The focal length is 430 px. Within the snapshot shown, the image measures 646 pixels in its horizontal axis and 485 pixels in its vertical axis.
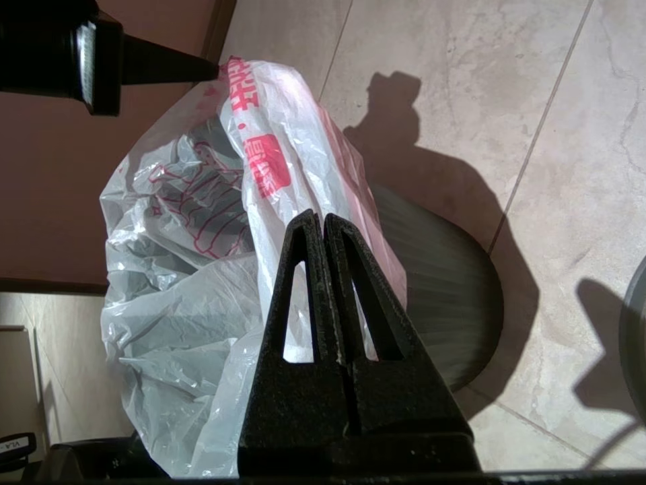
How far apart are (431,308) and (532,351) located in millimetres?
143

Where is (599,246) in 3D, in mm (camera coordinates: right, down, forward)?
(231, 3, 378)

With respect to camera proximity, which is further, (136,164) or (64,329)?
(64,329)

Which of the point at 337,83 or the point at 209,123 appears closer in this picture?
the point at 209,123

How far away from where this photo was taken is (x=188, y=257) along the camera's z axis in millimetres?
362

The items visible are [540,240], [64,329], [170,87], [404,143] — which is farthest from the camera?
[64,329]

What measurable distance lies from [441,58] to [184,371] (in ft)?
1.436

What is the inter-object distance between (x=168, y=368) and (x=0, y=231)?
537 mm

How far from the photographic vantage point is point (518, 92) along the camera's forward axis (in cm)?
44.1

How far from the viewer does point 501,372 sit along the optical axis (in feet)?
1.373

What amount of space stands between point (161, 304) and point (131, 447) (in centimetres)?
20.2

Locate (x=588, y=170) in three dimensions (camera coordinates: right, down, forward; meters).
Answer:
(0.228, -0.062, 0.390)

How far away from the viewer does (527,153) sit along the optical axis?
0.426 m

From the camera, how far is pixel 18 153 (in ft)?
2.109

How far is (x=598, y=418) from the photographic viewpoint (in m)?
0.366

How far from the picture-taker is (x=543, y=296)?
403mm

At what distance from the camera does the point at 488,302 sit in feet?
1.304

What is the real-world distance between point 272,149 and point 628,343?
32.6cm

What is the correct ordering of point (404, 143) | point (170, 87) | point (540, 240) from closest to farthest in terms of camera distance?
point (540, 240) < point (404, 143) < point (170, 87)

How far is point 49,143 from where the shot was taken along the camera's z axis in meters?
0.669

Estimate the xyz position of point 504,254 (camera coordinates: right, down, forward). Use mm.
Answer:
(173, 12, 429)

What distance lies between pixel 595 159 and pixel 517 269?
0.372 feet

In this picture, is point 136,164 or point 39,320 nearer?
point 136,164
